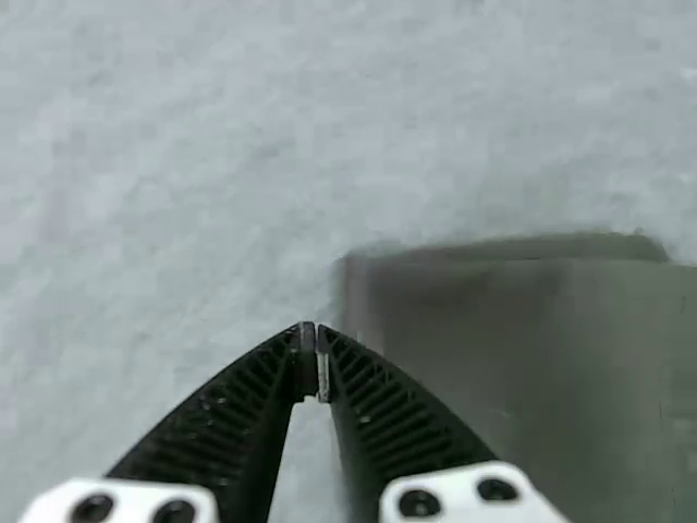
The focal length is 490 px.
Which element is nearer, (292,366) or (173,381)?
(292,366)

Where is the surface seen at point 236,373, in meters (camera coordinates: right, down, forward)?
(-0.021, 0.025, 0.107)

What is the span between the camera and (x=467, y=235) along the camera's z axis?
25.4 cm

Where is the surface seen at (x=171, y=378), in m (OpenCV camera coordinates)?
(-0.074, 0.056, 0.225)

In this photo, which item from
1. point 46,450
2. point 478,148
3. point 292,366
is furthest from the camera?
point 478,148

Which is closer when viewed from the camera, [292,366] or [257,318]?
[292,366]

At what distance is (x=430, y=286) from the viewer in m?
0.246

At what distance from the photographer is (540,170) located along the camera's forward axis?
265 mm

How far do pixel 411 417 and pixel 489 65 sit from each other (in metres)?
0.239

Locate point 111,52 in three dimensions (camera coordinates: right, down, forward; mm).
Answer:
(-116, -105, 259)

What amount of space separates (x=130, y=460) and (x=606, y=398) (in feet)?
0.733

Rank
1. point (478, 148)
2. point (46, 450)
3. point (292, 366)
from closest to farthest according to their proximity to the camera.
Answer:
1. point (292, 366)
2. point (46, 450)
3. point (478, 148)

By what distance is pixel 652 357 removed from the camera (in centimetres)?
24.2

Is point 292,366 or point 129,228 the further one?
point 129,228

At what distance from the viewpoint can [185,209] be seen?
0.244 meters

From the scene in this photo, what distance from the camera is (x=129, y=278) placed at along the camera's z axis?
0.234 meters

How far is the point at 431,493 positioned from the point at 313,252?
17.7cm

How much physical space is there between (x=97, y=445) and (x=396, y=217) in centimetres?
17.3

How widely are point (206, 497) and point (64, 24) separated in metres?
0.274

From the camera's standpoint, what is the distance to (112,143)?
24.8cm

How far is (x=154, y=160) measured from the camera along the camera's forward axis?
0.813 feet

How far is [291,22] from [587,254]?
200mm

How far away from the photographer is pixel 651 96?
28.1 centimetres
